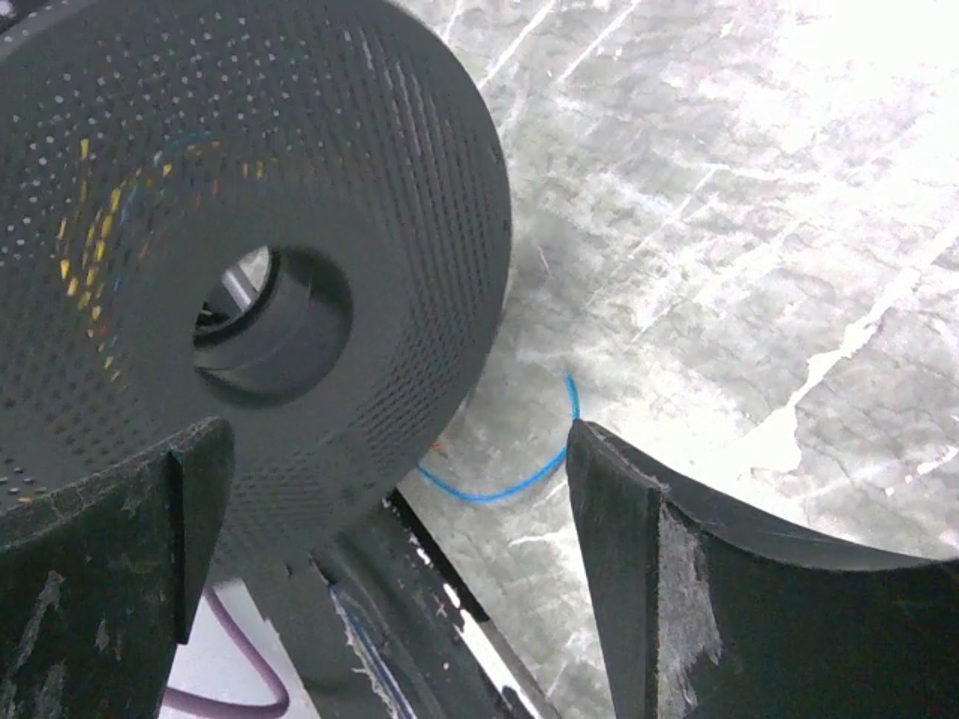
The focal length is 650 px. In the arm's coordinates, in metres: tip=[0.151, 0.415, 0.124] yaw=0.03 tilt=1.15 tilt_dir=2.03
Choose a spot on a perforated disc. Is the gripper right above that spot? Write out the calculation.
Perforated disc: pixel (182, 255)
Where the gripper would land: (626, 433)
Offset right in the image ≈ -0.058 m
Offset up in the image ≈ 0.049 m
Image right, in the arm's axes = (cos(yaw), sin(yaw)) = (cos(0.03), sin(0.03)) = (1.000, 0.030)
Image up, in the arm's axes = (-sin(yaw), cos(yaw)) = (-0.030, 1.000)
Move = offset right × image right + offset up × image up = -0.058 × (1.000, 0.030) + 0.049 × (-0.030, 1.000) = (-0.059, 0.047) m
Goal = tip + move = (0.151, 0.415) + (-0.059, 0.047) = (0.092, 0.462) m
Length of the move = √((-0.059)² + 0.047²) = 0.075 m
Lined up (within 0.02 m)? 0.075 ≥ 0.02, so no
